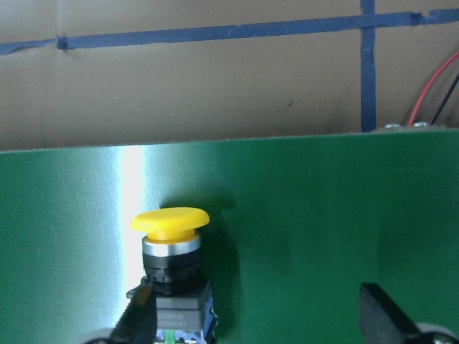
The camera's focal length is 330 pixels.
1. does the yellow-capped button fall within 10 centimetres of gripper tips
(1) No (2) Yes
2
